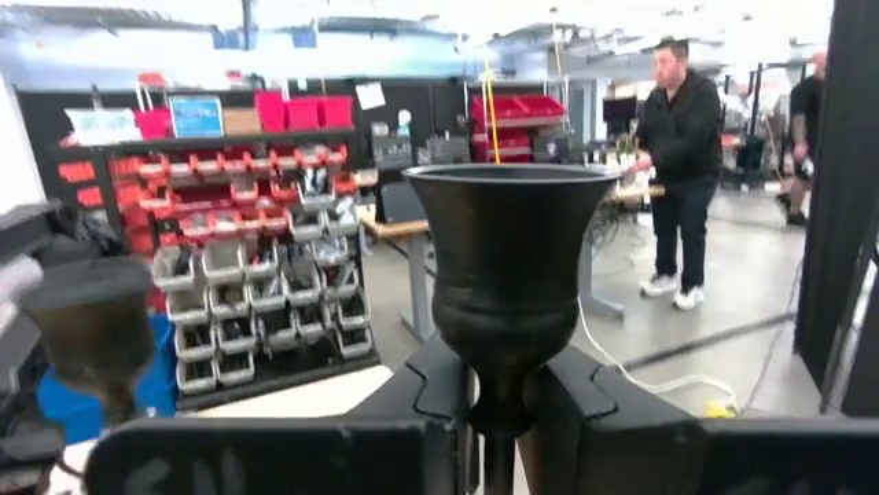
To point right at the black candle stick holder located at <508, 261>, the image-frame shift for the gripper is up.
Measured from the fingertips, the cup located at <501, 407> is 1.3 inches away.
